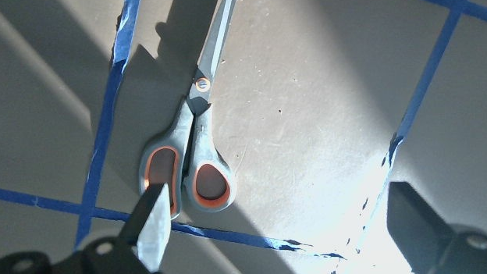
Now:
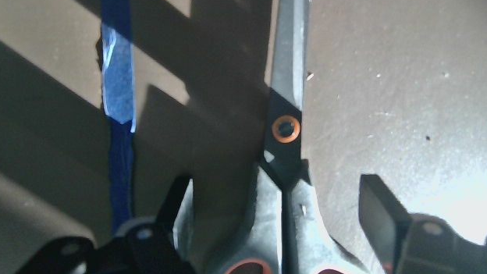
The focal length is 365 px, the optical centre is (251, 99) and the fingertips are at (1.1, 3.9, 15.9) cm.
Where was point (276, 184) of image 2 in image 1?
[191, 111]
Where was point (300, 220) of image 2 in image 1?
[200, 133]
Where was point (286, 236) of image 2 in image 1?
[191, 140]
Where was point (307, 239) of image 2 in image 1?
[201, 144]
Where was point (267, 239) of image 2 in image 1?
[180, 138]
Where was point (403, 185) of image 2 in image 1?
[261, 132]
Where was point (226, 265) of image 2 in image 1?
[156, 146]
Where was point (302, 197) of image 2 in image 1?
[203, 121]
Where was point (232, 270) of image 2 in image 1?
[158, 150]
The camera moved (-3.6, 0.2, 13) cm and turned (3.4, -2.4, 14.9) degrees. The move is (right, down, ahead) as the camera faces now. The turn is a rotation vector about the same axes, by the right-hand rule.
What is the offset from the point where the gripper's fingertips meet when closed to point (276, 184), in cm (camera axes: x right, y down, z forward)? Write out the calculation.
Match in image 1: (191, 111)
Lens distortion: small
With the camera's turn undone = (191, 111) rotated by (-3.4, 2.4, -14.9) degrees = (214, 145)
Disparity in x = 214 - 276 = -62 px
Pixels from centre = 214 - 251 = -37 px
Depth = (focal length · move right - pixels from centre · move ahead) / disparity = (365 · (-3.6) - (-37) · 13) / (-62) = (-1314 - (-481)) / (-62) = -833 / (-62) = 13.4 cm
Right of the camera = (x - centre x) · depth / focal length = (276 - 251) · 13.4 / 365 = 0.9 cm
Down from the camera = (y - centre y) · depth / focal length = (184 - 99) · 13.4 / 365 = 3.1 cm
From the fingertips = (right, down, depth) - fingertips = (0.9, 3.1, 13.4) - (1.1, 3.9, 15.9) = (-0.2, -0.8, -2.5) cm
Between the fingers? maybe
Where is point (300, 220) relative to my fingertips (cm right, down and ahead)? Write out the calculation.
Match in image 1: (200, 133)
Lens distortion: small
With the camera's turn undone = (200, 133) rotated by (-3.4, 2.4, -14.9) degrees = (228, 165)
Disparity in x = 228 - 300 = -72 px
Pixels from centre = 228 - 251 = -23 px
Depth = (focal length · move right - pixels from centre · move ahead) / disparity = (365 · (-3.6) - (-23) · 13) / (-72) = (-1314 - (-299)) / (-72) = -1015 / (-72) = 14.1 cm
Right of the camera = (x - centre x) · depth / focal length = (300 - 251) · 14.1 / 365 = 1.9 cm
Down from the camera = (y - centre y) · depth / focal length = (220 - 99) · 14.1 / 365 = 4.7 cm
From the fingertips = (right, down, depth) - fingertips = (1.9, 4.7, 14.1) - (1.1, 3.9, 15.9) = (0.8, 0.8, -1.8) cm
Between the fingers? yes
